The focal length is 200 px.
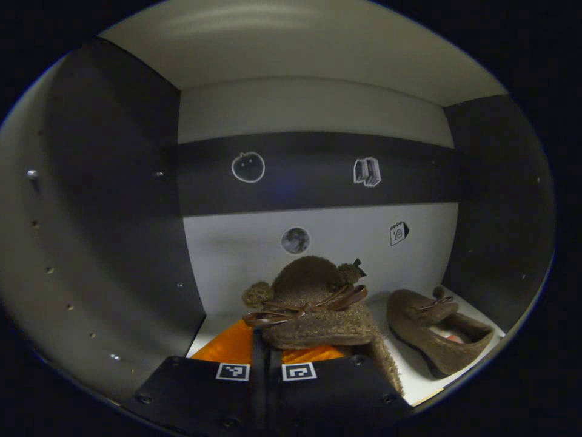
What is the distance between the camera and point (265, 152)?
9.27 inches

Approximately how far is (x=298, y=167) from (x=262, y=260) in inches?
5.99

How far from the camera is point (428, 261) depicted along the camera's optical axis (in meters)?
0.289

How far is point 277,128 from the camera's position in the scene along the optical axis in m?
0.231

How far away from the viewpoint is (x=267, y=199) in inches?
9.75

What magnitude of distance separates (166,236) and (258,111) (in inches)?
8.61

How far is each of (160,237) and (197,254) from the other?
3.27 inches

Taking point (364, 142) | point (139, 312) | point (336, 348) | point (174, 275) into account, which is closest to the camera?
point (336, 348)

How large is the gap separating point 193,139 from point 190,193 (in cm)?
8.8

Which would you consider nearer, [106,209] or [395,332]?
[106,209]

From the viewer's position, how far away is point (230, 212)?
247 mm

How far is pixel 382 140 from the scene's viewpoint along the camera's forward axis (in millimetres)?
242

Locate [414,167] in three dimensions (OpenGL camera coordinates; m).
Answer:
(0.200, 0.090, -0.253)

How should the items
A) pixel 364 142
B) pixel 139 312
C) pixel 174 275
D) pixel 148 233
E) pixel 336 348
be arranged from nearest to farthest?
1. pixel 336 348
2. pixel 139 312
3. pixel 148 233
4. pixel 174 275
5. pixel 364 142

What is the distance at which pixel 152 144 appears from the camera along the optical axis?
0.159 metres

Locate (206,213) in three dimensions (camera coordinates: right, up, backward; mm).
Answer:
(-114, 8, -245)

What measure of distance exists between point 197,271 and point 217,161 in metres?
0.185

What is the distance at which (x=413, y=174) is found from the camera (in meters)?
0.255

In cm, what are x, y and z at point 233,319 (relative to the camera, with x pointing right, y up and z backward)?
(-9.1, -19.2, -27.2)

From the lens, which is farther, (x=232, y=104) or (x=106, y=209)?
(x=232, y=104)

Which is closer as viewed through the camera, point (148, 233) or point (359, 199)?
point (148, 233)

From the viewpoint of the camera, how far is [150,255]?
0.156 meters

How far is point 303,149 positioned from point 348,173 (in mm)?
70
